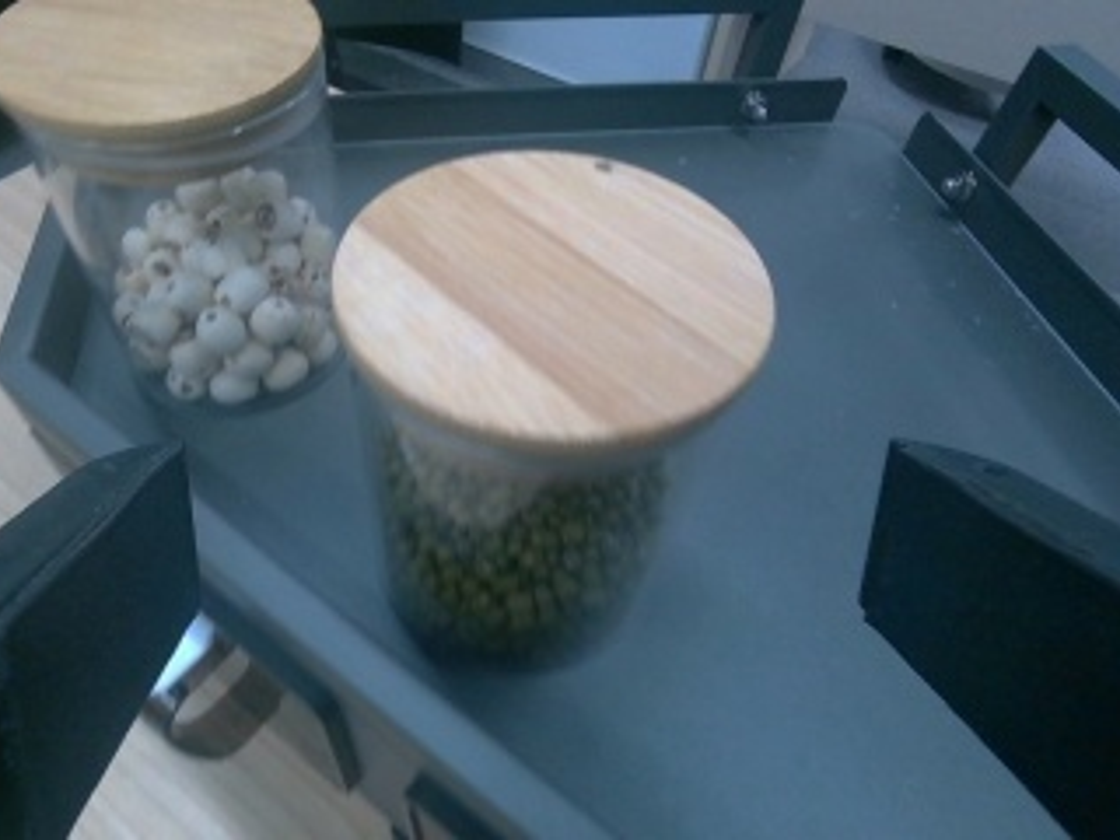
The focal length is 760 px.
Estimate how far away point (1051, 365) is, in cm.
20.4
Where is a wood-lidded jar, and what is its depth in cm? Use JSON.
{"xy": [554, 295], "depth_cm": 10.8}
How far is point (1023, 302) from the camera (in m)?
0.220
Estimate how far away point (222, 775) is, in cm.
23.3
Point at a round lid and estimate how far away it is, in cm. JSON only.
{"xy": [103, 68], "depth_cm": 13.3}
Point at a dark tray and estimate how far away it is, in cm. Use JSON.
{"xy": [747, 726], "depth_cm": 14.0}
